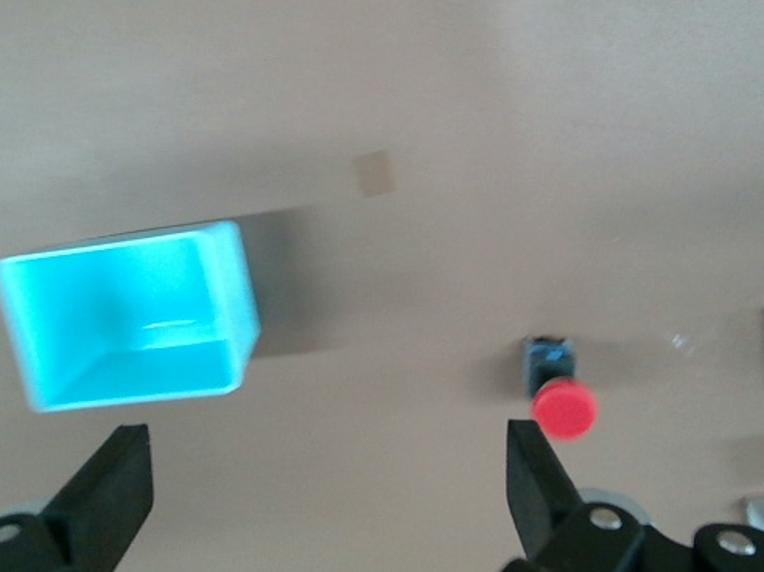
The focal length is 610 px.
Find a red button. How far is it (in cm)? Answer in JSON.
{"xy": [564, 404], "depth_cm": 36.4}
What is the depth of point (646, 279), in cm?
41.9
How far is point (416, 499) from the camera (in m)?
0.470
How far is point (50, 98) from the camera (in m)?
0.438
